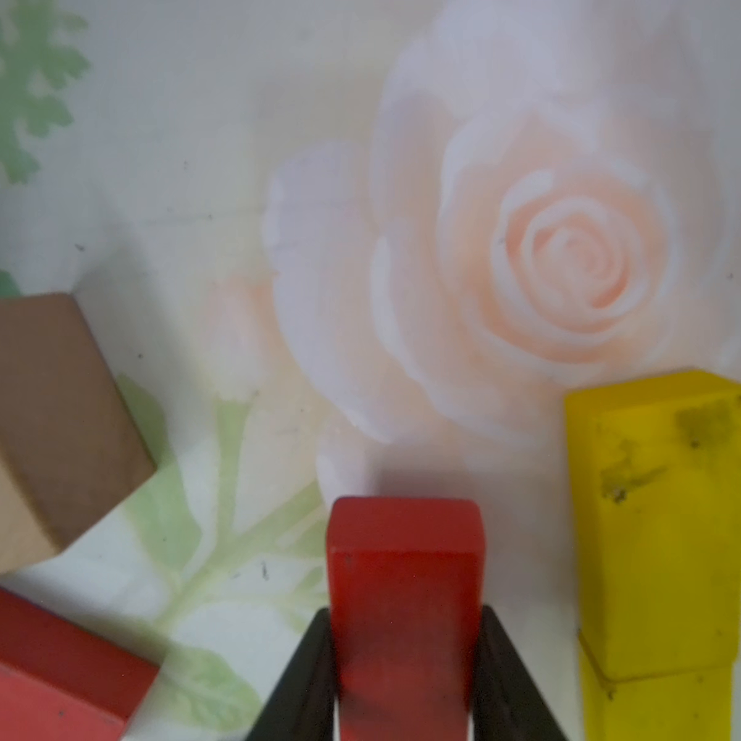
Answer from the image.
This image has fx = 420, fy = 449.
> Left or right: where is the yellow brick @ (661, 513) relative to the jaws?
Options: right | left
right
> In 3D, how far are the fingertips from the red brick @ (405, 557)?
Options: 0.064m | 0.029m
0.029m
